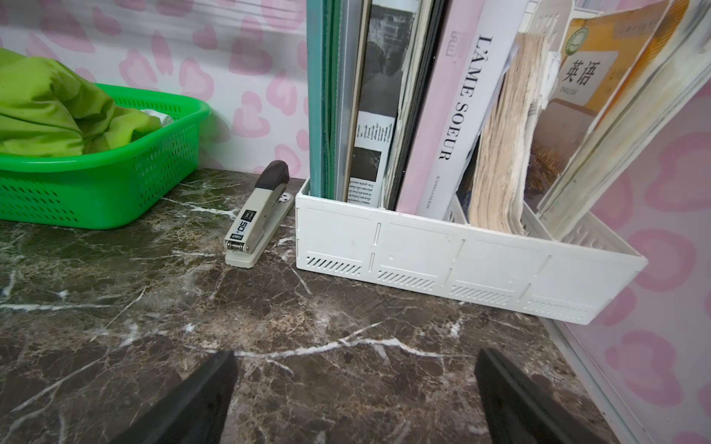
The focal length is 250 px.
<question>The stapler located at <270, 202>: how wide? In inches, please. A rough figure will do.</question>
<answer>approximately 2 in</answer>
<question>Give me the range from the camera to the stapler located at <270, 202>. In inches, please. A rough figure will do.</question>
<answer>approximately 12 in</answer>
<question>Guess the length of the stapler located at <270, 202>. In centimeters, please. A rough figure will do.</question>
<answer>approximately 14 cm</answer>
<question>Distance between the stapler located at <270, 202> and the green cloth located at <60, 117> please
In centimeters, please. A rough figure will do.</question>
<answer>approximately 19 cm</answer>
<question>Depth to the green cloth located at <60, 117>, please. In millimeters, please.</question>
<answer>approximately 221 mm</answer>
